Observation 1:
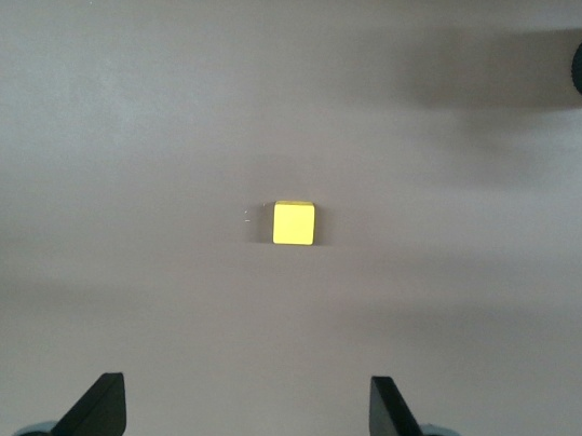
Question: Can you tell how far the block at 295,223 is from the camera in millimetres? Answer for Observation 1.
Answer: 509 millimeters

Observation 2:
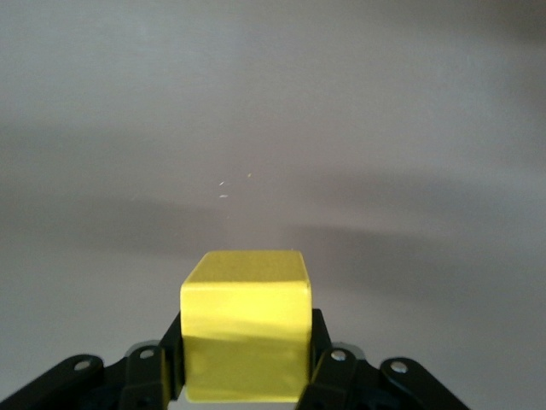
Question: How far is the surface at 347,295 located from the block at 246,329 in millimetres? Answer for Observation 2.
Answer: 233 millimeters

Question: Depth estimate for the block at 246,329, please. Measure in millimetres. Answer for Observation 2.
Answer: 124 millimeters

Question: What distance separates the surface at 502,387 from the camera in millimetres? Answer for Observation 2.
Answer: 357 millimeters

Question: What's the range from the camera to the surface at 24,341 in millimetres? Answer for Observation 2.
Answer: 380 millimeters

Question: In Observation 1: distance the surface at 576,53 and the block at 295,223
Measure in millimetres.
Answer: 417 millimeters

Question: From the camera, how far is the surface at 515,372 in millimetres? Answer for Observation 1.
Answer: 607 millimeters

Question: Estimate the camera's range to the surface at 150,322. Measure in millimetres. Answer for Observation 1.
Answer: 596 millimeters

